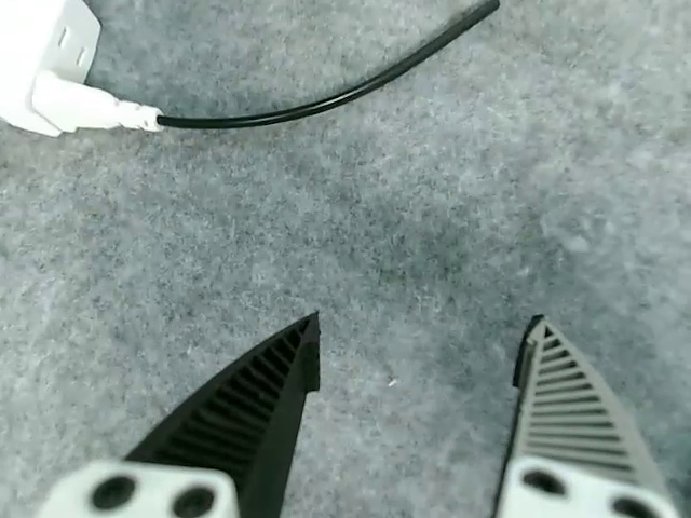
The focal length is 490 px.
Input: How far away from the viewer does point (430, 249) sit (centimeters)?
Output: Approx. 15.9 cm.
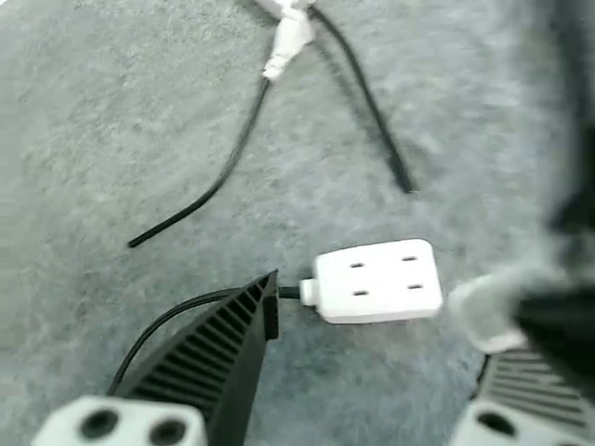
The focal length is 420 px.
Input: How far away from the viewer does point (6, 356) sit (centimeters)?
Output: Approx. 23.0 cm.
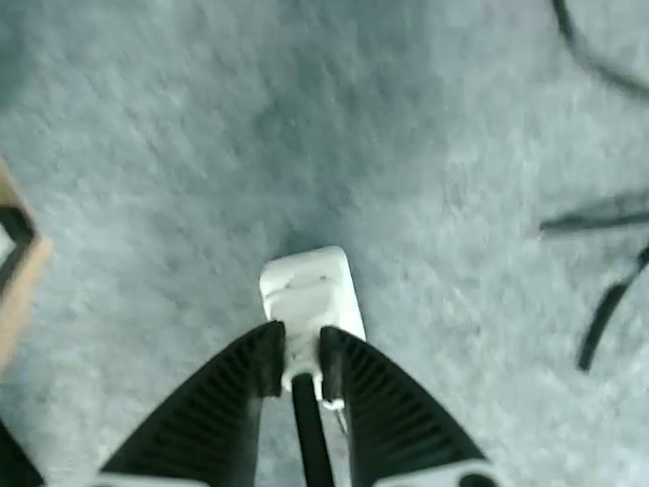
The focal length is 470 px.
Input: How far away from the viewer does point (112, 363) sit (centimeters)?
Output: Approx. 15.9 cm.
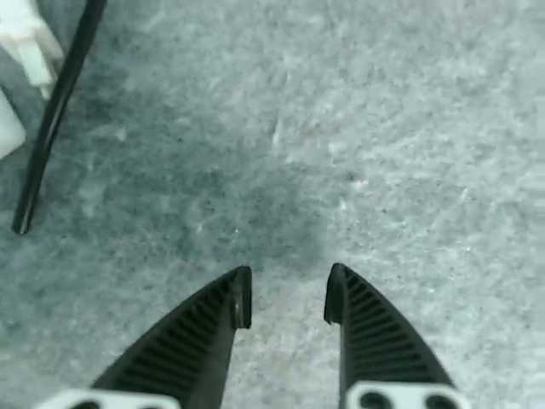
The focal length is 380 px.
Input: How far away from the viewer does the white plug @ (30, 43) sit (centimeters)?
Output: Approx. 11.8 cm.
